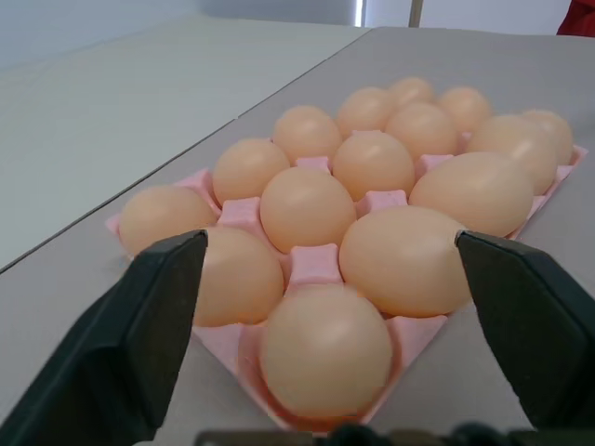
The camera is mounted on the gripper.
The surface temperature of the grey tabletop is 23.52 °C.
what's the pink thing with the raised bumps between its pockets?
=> It's an egg tray.
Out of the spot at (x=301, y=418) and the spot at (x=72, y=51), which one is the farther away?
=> The spot at (x=72, y=51) is deeper.
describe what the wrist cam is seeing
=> A pink tray full of pale peach-coloured eggs sits on a grey surface, with dark gripper fingers in the foreground.
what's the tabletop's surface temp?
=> 23.52 °C
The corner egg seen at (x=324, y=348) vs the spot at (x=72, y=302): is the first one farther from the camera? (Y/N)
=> N
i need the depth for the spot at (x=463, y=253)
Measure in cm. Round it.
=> I'd say 10 cm.
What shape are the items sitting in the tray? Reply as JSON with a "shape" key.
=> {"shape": "ovoid"}
